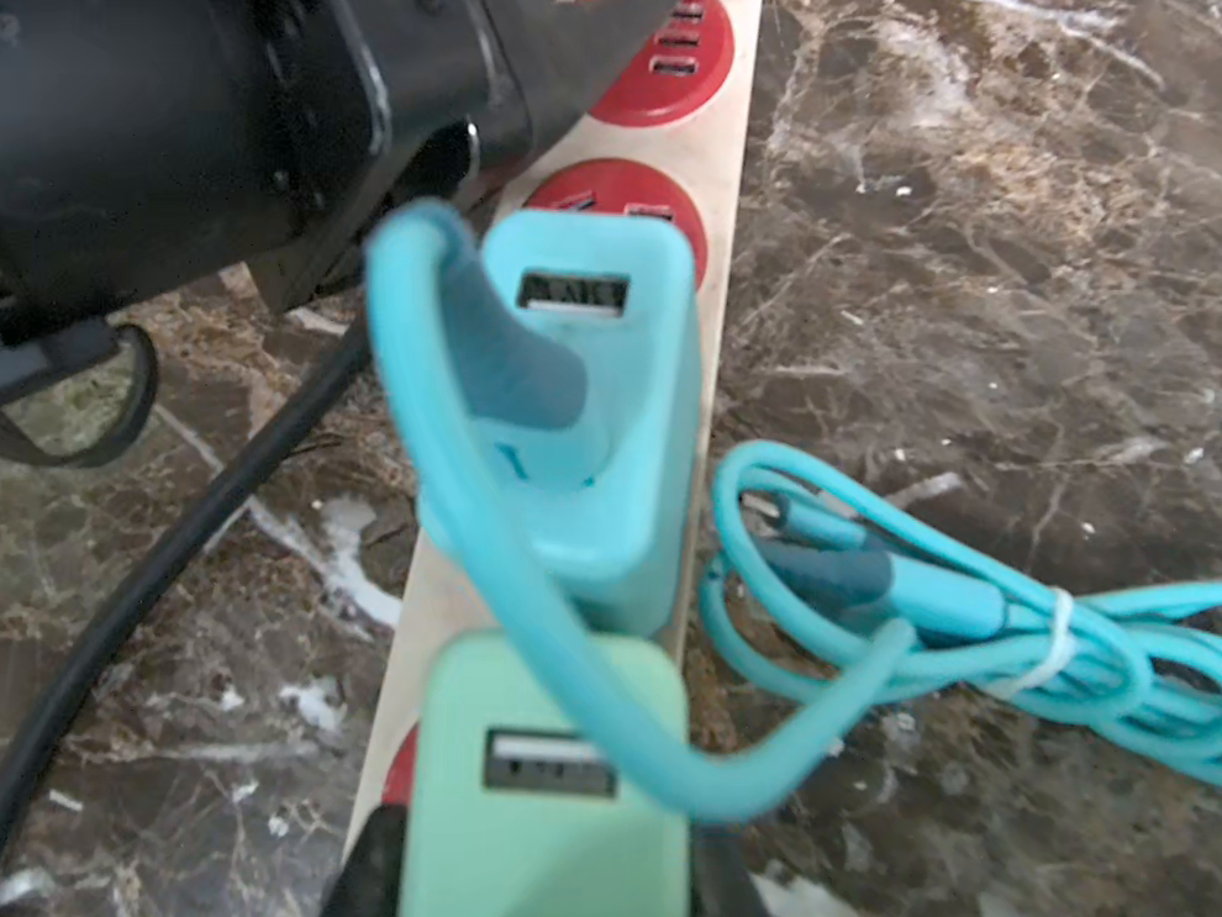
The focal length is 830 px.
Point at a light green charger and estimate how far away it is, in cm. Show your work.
Location: (547, 859)
Edges: (403, 874), (688, 875)
Apparent size = sqrt((688 - 403)^2 + (875 - 874)^2) = 285 px
Real size ≈ 2.5 cm
Depth = focal length * real size / apparent size = 830 * 2.5 / 285 = 7.3 cm
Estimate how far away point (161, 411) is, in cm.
18.2
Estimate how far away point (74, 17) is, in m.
0.09
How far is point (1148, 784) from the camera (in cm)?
14.2
